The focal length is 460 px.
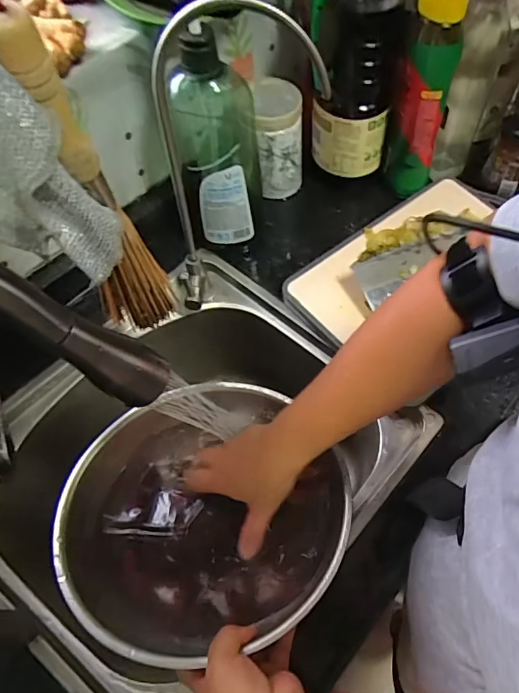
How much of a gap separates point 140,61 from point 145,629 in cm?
57.4

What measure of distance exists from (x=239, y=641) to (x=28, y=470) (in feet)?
1.110

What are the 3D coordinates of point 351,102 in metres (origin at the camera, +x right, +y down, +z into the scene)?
(0.125, -0.296, 0.631)

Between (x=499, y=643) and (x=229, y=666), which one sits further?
(x=229, y=666)

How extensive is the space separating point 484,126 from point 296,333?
1.627 ft

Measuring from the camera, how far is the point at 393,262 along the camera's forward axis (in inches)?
23.05

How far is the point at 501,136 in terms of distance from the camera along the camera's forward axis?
2.130ft

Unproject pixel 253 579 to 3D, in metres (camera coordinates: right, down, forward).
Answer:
(-0.004, 0.226, 0.415)

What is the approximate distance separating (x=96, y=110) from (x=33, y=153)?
1.020 ft

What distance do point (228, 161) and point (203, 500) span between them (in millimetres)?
381

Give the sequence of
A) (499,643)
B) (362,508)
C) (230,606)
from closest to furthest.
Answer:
(499,643) → (230,606) → (362,508)

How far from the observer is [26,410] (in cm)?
58.3

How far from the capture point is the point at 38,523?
534 mm

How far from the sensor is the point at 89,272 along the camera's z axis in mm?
386

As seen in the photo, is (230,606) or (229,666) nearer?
(229,666)

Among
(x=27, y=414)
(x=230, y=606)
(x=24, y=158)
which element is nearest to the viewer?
(x=24, y=158)

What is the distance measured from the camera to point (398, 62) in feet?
1.987

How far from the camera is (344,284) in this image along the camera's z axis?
2.022 feet

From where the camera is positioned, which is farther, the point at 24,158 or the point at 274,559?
the point at 274,559

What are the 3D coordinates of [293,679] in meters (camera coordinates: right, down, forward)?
(0.026, 0.260, 0.320)

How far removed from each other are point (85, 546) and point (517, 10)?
0.804 m

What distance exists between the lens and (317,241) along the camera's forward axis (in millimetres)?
687

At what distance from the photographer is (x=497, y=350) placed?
29.8 centimetres
